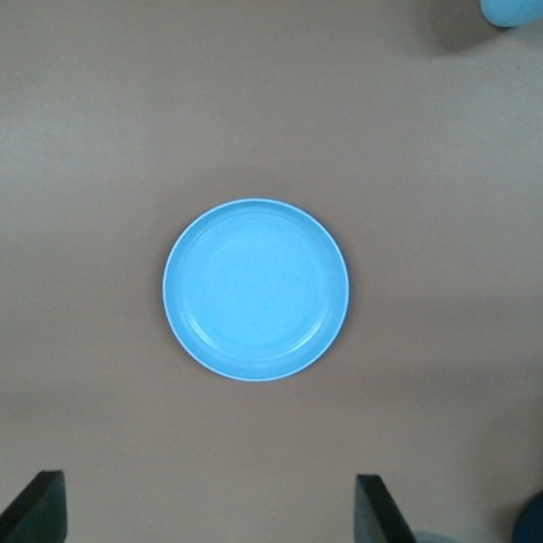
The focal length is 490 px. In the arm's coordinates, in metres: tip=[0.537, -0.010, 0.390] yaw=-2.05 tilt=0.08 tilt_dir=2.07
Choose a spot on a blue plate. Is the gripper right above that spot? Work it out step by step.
Blue plate: at (257, 276)
Where the gripper would land: (250, 297)
Error right in the picture ≈ 0.008 m
Error up in the picture ≈ 0.023 m
Picture right, in the arm's axes = (cos(yaw), sin(yaw)) = (cos(-2.05), sin(-2.05)) = (-0.461, -0.887)
Picture up, in the arm's axes = (-sin(yaw), cos(yaw)) = (0.887, -0.461)
Move = error right × picture right + error up × picture up = 0.008 × (-0.461, -0.887) + 0.023 × (0.887, -0.461) = (0.017, -0.018) m
Target = tip + move = (0.537, -0.010) + (0.017, -0.018) = (0.554, -0.028) m
Distance to move = √(0.017² + (-0.018)²) = 0.025 m
Lined up (within 0.02 m)? 0.025 ≥ 0.02, so no
